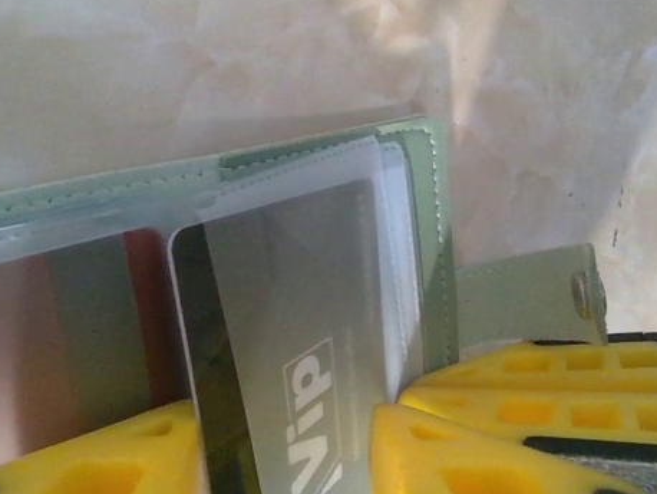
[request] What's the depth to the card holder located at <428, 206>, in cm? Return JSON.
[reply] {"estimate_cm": 13.0}
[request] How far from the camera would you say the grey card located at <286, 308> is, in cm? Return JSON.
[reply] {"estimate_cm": 9.7}
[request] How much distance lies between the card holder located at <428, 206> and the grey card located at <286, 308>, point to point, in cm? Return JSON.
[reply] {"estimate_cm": 4.9}
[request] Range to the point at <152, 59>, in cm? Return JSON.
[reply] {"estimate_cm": 9.2}
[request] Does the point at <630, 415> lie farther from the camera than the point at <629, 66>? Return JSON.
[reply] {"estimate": false}
